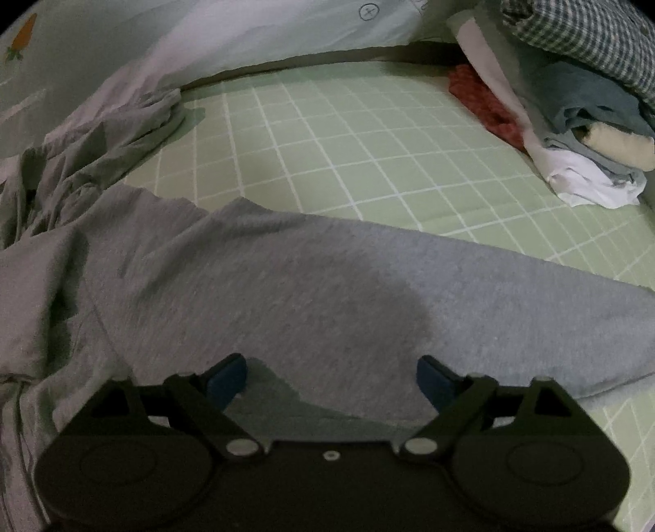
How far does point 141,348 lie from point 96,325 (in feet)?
0.123

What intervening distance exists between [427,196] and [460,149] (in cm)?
9.8

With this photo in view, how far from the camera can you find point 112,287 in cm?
16.6

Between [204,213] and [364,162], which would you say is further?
[364,162]

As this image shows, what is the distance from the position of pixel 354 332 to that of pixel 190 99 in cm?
36.7

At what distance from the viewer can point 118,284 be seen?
167 millimetres

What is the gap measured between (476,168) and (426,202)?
8.8 cm

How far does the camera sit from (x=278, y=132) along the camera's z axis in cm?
26.8

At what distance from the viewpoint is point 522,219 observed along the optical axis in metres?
0.228

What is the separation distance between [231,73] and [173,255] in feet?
1.048

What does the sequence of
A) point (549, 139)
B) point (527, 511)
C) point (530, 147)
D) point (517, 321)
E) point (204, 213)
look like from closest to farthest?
point (527, 511)
point (517, 321)
point (204, 213)
point (549, 139)
point (530, 147)

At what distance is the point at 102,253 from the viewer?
17.6cm

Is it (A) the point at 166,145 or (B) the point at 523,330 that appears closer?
(B) the point at 523,330

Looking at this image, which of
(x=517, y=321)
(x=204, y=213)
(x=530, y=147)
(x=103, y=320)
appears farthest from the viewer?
(x=530, y=147)

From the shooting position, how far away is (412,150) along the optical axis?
0.263 metres

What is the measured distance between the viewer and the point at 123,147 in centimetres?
22.7

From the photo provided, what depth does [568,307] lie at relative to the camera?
18.5 centimetres

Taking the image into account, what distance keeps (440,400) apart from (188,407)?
0.085m

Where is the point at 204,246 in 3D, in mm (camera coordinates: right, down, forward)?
(-86, -25, 189)

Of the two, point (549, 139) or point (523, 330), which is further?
point (549, 139)

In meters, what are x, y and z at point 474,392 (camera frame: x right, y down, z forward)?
(0.040, 0.031, 0.078)

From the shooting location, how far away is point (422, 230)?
0.212m

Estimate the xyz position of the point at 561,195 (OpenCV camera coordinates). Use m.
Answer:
(0.241, -0.095, 0.248)
